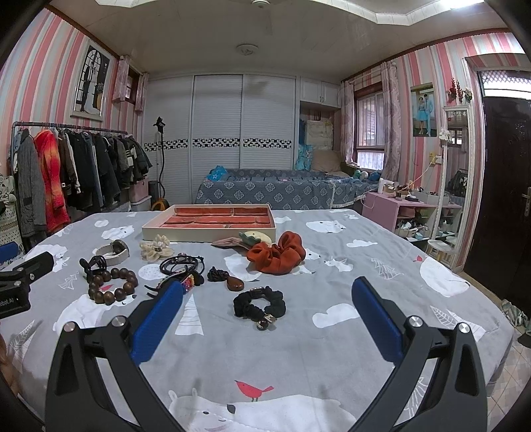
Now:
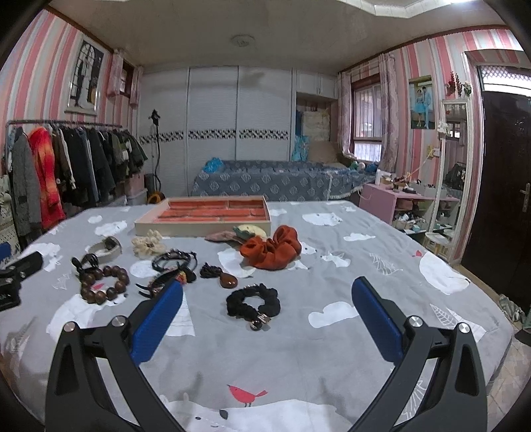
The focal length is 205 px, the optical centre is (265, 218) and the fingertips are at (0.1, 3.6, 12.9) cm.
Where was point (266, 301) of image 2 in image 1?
[271, 303]
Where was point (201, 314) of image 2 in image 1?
[209, 315]
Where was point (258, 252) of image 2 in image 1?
[264, 257]
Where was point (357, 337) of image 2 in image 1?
[359, 337]
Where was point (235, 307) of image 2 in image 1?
[242, 309]
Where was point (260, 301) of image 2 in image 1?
[265, 303]
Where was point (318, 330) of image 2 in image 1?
[322, 330]
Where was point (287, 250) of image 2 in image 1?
[292, 255]
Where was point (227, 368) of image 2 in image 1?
[233, 366]
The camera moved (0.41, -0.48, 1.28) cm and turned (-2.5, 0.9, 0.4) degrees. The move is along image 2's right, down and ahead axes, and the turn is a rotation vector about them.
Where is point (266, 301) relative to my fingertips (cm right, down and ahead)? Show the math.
In image 1: (271, 303)
Lens distortion: small
Without the rotation = (271, 303) rotated by (2.5, -0.9, -0.4) degrees = (268, 293)
Parallax in y = 293 - 301 = -8 px, too small to triangulate
Depth ≈ 24.3 cm
Right of the camera ≈ 0.0 cm
Down from the camera ≈ 10.4 cm
Offset = (right, down, depth) - fingertips = (0.0, 10.4, 24.3) - (0.1, 3.6, 12.9) = (-0.1, 6.8, 11.4) cm
If I closed now, would that point be between the fingertips? no
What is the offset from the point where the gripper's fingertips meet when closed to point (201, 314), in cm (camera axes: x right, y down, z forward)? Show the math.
In image 1: (209, 315)
Lens distortion: too large to triangulate
Depth ≈ 22.3 cm
Right of the camera ≈ -7.9 cm
Down from the camera ≈ 11.9 cm
Offset = (right, down, depth) - fingertips = (-7.9, 11.9, 22.3) - (0.1, 3.6, 12.9) = (-8.0, 8.3, 9.4) cm
If I closed now, would that point be between the fingertips? no
